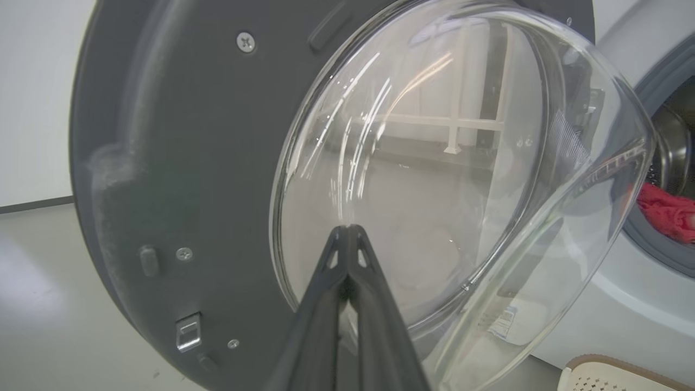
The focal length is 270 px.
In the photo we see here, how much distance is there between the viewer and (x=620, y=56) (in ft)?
0.934

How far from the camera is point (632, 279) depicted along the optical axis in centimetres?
37.1

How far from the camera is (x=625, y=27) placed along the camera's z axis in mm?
267

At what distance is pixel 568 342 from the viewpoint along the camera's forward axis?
0.435m

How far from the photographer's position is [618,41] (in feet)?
0.913

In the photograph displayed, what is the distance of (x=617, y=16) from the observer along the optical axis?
26.4 centimetres

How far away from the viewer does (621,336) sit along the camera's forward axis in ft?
1.314

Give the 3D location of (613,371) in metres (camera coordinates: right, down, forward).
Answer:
(0.437, 0.268, 0.407)

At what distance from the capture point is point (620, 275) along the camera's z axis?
379 millimetres

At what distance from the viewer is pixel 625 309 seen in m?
0.382
